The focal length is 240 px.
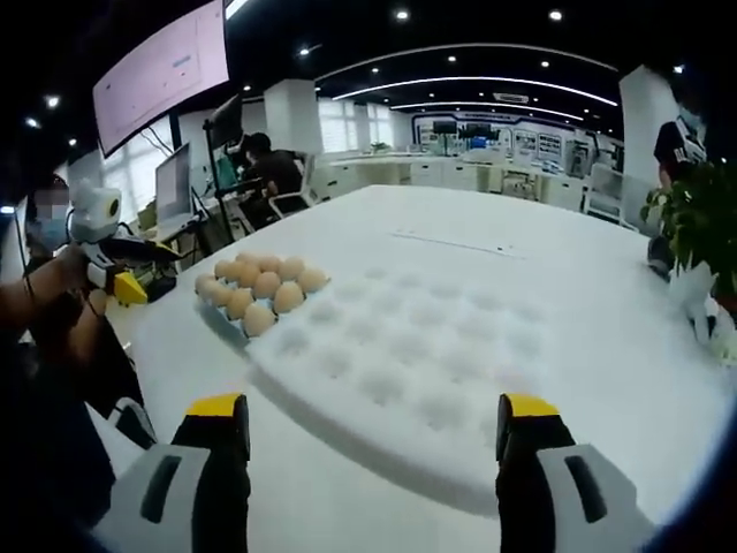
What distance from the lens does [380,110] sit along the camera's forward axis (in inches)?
219.41

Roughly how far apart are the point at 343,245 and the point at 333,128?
6.027m

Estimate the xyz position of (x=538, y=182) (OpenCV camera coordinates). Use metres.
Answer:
(1.764, -1.089, 1.978)

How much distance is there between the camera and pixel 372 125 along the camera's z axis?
5706 mm

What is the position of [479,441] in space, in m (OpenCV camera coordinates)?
(0.081, 0.119, 0.143)

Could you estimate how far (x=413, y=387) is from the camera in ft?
0.624

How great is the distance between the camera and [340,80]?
379.8cm

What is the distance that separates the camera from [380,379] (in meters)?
0.200

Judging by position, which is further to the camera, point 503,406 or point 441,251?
point 441,251

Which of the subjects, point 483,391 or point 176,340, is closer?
point 483,391

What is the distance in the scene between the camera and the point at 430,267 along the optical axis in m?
0.402

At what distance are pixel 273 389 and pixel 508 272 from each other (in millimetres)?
387

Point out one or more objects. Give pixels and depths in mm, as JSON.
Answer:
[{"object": "white dimpled tray", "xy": [415, 357], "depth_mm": 218}, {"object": "large white table", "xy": [484, 242], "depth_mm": 476}]

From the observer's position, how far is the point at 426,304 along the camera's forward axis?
28.4 centimetres

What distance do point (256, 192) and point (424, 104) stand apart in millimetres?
5920

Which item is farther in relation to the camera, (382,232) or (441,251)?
(382,232)

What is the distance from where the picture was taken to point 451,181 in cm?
242.2

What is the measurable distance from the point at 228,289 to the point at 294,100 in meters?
4.654
